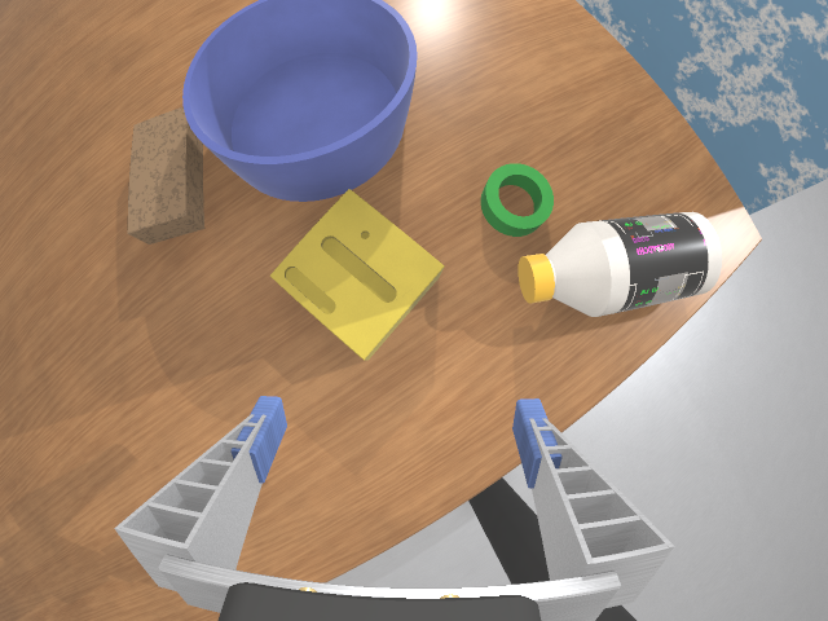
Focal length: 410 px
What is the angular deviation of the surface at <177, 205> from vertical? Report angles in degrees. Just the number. 89
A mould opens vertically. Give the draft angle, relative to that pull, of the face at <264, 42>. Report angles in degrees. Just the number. 5
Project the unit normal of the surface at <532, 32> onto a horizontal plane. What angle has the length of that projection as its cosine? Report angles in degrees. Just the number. 90
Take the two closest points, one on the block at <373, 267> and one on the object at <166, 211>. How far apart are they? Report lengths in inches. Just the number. 3
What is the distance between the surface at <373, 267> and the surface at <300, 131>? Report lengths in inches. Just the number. 5
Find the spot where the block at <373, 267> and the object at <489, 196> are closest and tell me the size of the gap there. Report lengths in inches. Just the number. 2
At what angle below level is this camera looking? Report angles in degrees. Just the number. 83
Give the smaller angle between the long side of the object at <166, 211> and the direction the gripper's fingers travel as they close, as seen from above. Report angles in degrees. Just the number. 79
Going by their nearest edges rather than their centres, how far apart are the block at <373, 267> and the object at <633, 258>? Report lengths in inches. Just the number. 2
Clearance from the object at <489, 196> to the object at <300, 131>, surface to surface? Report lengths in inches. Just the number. 3
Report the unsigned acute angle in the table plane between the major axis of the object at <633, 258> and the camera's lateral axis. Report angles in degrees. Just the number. 10
